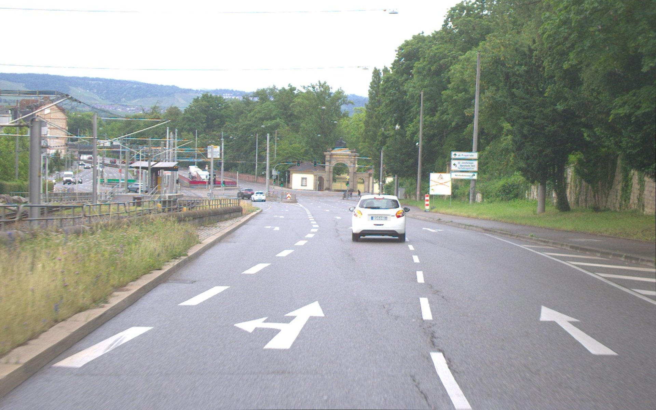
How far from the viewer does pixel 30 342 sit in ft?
34.6

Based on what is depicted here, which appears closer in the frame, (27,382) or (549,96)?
(27,382)

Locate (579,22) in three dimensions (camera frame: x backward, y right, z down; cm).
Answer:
(-3504, 759, -530)

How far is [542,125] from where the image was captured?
53489mm

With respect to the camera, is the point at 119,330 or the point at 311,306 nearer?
the point at 119,330

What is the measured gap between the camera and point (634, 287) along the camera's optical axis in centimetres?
2020

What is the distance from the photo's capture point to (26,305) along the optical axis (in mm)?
11239

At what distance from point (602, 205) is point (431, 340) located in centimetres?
4817

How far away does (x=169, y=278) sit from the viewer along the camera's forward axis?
19.6 meters

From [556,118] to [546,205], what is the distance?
15.0 meters

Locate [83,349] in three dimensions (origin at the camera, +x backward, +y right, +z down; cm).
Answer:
(-1151, -238, 145)

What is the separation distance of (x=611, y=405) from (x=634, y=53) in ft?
100

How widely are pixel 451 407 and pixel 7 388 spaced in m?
3.28

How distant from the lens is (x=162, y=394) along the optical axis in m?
9.07

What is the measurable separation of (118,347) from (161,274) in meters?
8.51

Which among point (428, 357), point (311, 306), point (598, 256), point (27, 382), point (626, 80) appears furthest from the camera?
point (626, 80)

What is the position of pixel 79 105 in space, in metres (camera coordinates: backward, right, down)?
(-45.12, -9.49, -3.65)

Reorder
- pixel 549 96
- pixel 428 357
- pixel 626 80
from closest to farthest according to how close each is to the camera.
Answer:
pixel 428 357 → pixel 626 80 → pixel 549 96

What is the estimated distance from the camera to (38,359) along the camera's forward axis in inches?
390

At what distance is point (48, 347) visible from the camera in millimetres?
10888

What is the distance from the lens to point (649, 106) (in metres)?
34.7

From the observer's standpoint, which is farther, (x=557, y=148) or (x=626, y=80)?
(x=557, y=148)

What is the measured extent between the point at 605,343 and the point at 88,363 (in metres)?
5.51
